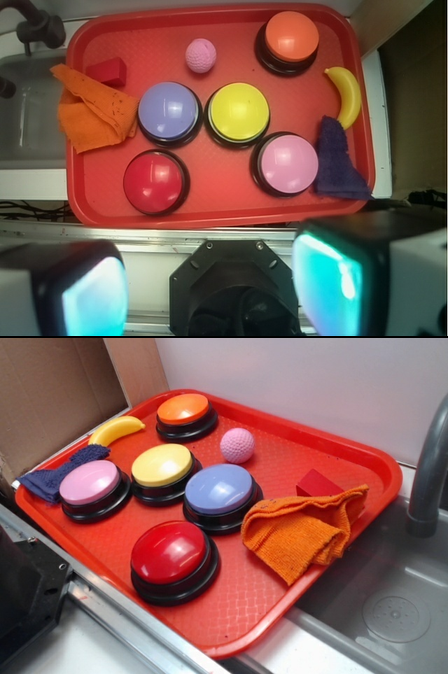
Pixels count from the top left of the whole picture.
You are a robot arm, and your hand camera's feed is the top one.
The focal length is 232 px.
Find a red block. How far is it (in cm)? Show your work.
Pixel: (108, 72)
Edges: (105, 60), (105, 85)
Size in pixels = 85 − 60 = 25 px
Actual size ≈ 3.5 cm
Distance = focal length × actual size / size in pixels = 232 × 3.5 / 25 = 32.5 cm
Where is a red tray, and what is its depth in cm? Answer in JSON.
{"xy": [209, 210], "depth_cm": 30.4}
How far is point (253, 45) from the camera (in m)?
0.325
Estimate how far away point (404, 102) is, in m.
0.302
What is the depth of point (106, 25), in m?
0.318
